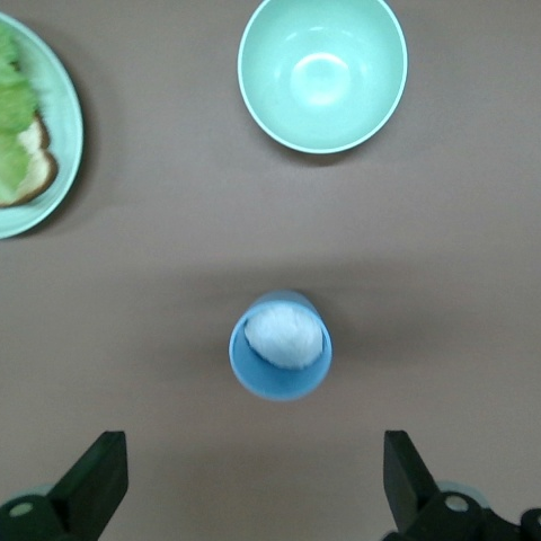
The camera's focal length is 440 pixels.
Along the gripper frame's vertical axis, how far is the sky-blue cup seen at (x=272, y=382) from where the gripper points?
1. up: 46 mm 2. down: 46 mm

2.

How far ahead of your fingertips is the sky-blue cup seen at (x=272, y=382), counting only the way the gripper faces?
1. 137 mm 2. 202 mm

2.

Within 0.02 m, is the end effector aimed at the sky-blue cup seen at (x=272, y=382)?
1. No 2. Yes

1.

